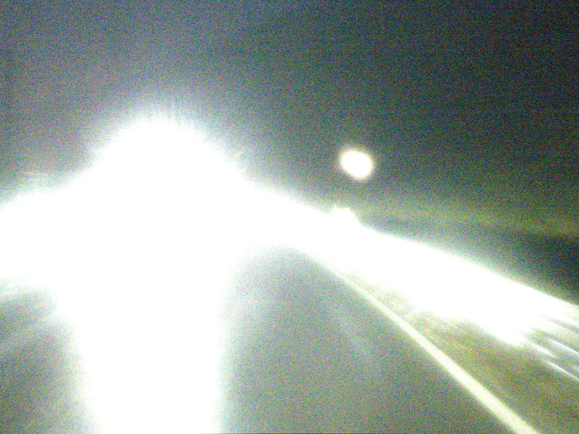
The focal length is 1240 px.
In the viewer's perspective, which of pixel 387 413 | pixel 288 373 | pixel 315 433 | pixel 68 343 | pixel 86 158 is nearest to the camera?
pixel 315 433

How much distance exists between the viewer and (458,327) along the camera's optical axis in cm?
1348

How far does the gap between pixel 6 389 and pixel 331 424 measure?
2.92 m

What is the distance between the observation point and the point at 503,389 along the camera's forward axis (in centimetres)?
978

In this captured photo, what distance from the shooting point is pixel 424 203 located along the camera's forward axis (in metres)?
39.8

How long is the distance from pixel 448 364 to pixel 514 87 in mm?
58900

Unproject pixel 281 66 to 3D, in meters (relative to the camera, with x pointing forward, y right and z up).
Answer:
(39.80, -0.26, 4.80)

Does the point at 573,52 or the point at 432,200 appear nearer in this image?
the point at 432,200

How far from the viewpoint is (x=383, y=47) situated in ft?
130

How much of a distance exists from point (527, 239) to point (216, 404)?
1550 cm

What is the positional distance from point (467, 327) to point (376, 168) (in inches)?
1036

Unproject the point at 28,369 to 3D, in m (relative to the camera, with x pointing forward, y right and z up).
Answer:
(11.05, -2.33, -1.34)

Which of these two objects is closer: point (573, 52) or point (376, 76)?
point (376, 76)

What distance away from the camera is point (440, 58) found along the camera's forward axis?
3944 centimetres

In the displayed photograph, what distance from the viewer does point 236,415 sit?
8.69 m

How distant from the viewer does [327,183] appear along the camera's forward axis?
4001 centimetres

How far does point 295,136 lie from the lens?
39930 mm

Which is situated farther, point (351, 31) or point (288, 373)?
point (351, 31)

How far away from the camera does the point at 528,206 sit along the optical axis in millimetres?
27965

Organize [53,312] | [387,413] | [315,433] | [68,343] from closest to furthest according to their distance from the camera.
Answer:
[315,433] → [387,413] → [68,343] → [53,312]

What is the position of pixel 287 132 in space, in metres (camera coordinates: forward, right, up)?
(39.79, -0.07, 2.70)

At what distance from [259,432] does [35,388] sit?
2.53m

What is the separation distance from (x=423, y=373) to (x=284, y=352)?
1894 mm
